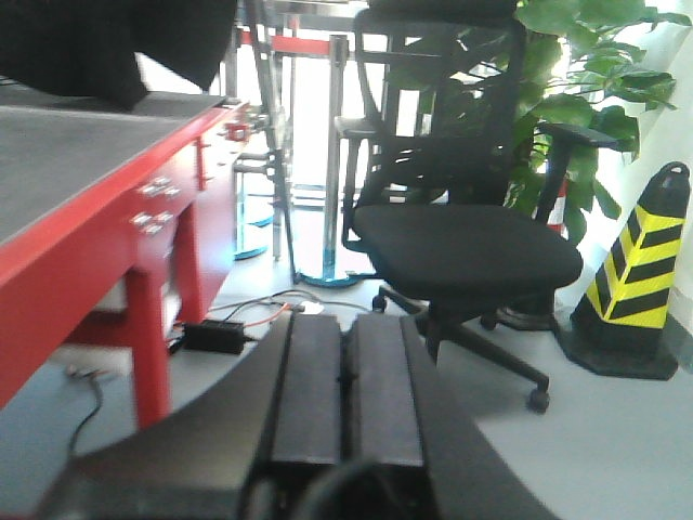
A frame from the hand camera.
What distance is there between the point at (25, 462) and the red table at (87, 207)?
around 95.6 centimeters
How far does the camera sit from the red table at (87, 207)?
around 50.5 centimeters
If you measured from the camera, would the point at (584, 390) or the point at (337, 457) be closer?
the point at (337, 457)
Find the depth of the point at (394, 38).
around 146.6 centimeters
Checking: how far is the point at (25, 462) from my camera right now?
around 117.0 centimeters
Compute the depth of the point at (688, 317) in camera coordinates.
around 159.6 centimeters
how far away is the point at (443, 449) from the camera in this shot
around 7.4 centimeters
